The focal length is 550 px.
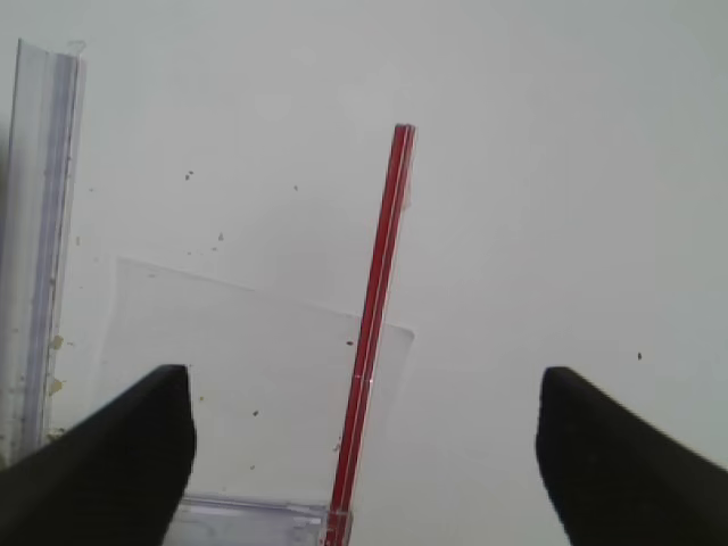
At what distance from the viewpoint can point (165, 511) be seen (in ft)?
0.347

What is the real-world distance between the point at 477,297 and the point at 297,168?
118mm

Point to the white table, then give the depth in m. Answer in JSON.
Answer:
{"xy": [570, 171], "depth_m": 0.296}

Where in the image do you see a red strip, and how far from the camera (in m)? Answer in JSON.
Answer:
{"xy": [374, 330], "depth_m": 0.298}

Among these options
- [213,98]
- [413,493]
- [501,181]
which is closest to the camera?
[213,98]

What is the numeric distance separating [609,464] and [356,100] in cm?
22.6

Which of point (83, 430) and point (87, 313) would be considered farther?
point (87, 313)

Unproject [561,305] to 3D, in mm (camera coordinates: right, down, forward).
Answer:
(107, 27, 307)

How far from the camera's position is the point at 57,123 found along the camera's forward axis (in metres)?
0.268

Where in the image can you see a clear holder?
(261, 377)

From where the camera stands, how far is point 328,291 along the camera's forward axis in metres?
0.293

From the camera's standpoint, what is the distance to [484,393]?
1.016 feet

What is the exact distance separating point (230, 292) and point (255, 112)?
9.3 centimetres

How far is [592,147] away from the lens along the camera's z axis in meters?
0.296

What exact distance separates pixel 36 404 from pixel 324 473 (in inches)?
6.04

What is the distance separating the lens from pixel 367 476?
31.0cm

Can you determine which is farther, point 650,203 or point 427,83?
point 650,203

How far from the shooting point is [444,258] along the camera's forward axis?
297mm

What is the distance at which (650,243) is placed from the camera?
1.006 ft

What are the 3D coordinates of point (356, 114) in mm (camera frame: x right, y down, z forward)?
(-5, -72, 281)
